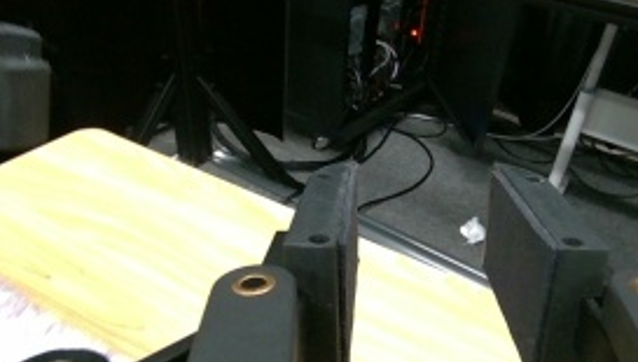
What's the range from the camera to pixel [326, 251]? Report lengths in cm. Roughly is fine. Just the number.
7
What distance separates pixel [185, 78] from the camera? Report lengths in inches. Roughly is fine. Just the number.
57
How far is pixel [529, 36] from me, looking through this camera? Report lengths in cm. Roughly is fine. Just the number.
180
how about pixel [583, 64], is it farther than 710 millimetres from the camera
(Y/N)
Y
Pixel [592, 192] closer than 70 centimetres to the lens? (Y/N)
N
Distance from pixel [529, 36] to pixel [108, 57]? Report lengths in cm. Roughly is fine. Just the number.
139
